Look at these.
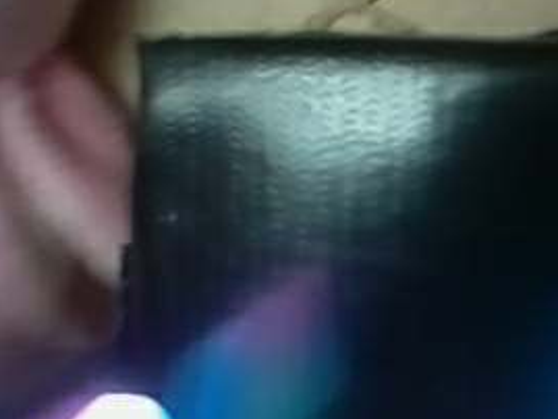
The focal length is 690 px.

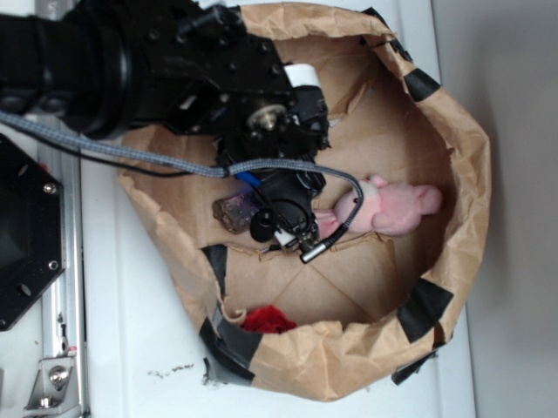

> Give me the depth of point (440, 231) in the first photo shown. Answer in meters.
0.064
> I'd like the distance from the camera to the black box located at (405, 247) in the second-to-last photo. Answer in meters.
0.065
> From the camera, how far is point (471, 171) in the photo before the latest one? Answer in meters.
0.062
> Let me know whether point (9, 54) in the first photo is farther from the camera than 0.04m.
Yes
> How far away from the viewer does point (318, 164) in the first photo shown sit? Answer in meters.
0.066
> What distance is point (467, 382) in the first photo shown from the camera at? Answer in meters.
0.066
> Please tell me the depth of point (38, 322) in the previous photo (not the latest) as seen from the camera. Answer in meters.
0.075
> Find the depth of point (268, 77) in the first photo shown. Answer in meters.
0.065
